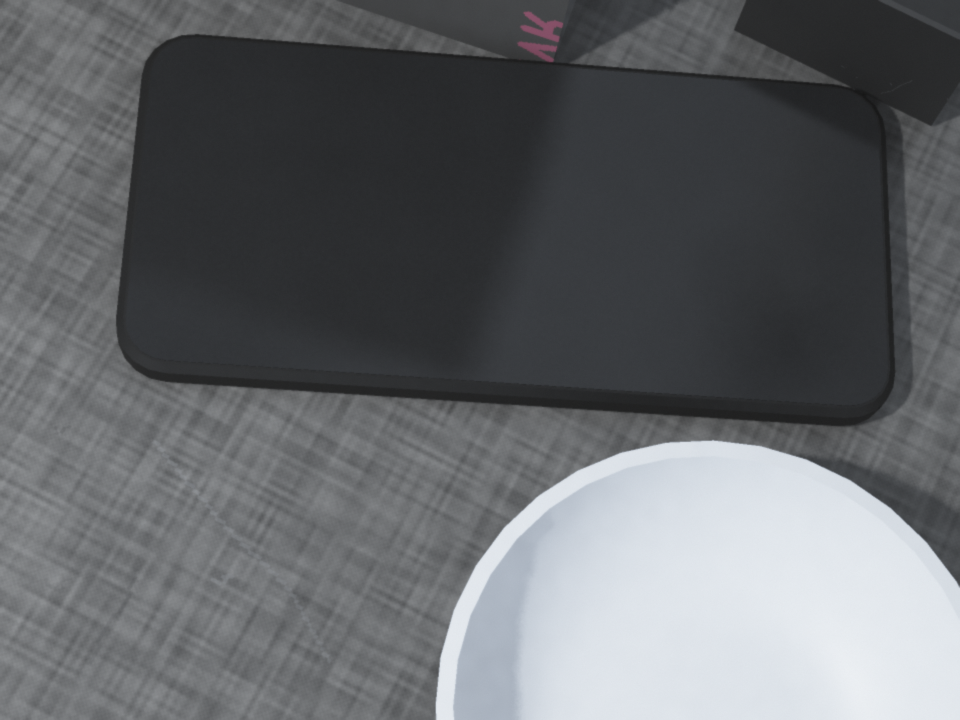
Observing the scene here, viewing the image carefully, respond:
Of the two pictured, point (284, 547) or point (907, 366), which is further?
point (907, 366)

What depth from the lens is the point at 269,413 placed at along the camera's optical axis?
0.405 m

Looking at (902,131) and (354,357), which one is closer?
(354,357)

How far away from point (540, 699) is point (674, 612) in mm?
32

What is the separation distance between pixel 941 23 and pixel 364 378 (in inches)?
5.29

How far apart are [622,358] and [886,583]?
0.067 meters

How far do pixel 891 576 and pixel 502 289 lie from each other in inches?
3.69

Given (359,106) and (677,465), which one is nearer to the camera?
(677,465)

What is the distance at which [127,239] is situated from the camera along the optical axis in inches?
16.05

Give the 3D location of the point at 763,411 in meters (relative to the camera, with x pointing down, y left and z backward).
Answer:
(0.010, -0.056, -0.408)

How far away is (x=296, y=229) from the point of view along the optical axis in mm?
411

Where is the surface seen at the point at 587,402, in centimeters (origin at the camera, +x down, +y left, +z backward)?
(0.8, -2.1, -40.7)

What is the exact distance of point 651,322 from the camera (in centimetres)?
41.1

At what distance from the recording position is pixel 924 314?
1.400ft

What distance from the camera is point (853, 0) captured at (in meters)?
0.417

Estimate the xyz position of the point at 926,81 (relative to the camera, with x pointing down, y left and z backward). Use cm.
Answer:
(-5.8, -9.2, -42.9)

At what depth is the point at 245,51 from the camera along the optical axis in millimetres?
424

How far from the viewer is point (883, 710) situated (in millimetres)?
387

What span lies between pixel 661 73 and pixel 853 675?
0.130 m

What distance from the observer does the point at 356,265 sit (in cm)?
40.9

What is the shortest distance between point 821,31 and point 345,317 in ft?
0.385
